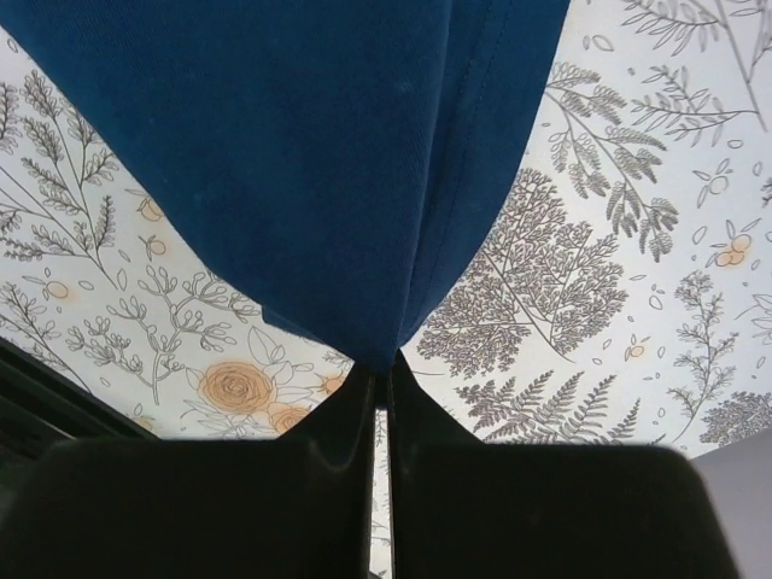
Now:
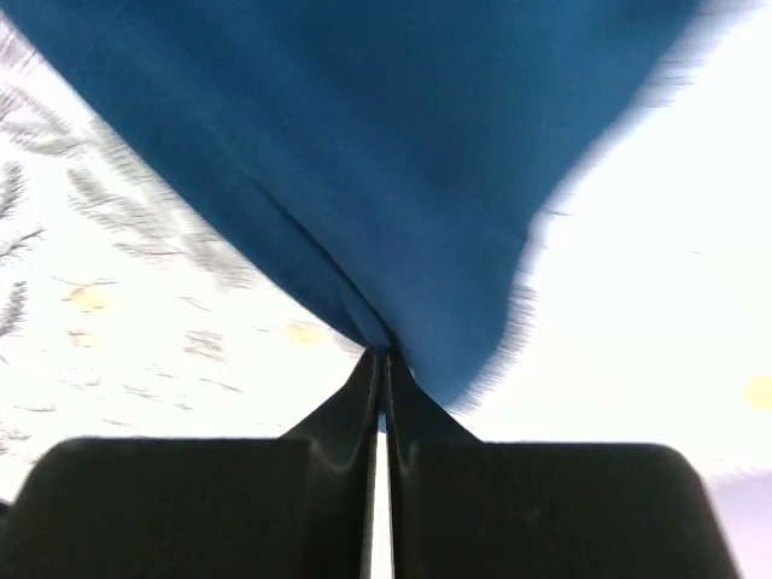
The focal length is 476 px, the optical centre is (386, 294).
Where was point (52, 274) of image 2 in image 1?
[127, 187]
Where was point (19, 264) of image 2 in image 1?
[105, 181]
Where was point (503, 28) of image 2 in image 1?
out of view
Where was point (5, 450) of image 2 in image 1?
[111, 358]
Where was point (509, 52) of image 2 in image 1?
out of view
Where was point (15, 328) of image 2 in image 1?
[107, 239]
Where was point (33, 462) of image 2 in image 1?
[132, 371]
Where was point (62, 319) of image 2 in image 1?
[138, 228]
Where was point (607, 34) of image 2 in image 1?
out of view
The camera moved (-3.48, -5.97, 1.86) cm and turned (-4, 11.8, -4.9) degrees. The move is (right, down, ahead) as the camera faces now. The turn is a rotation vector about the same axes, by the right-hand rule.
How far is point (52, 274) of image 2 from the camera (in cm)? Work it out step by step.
In image 1: (127, 187)
Lens distortion: small
With the camera's turn undone = (127, 187) rotated by (4, -11.8, 4.9) degrees = (-12, 102)
Shift in y = 102 - 274 = -172 px
Pixels from centre = 102 - 294 = -192 px
Depth = (focal length * move down - pixels from centre * move ahead) / shift = (476 * (-5.97) - (-192) * 1.86) / (-172) = (-2841.72 - (-357.12)) / (-172) = -2484.6 / (-172) = 14.4 cm
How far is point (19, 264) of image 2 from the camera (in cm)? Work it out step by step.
In image 1: (105, 181)
Lens distortion: small
With the camera's turn undone = (105, 181) rotated by (4, -11.8, 4.9) degrees = (-42, 90)
Shift in y = 90 - 264 = -174 px
Pixels from centre = 90 - 294 = -204 px
Depth = (focal length * move down - pixels from centre * move ahead) / shift = (476 * (-5.97) - (-204) * 1.86) / (-174) = (-2841.72 - (-379.44)) / (-174) = -2462.28 / (-174) = 14.2 cm
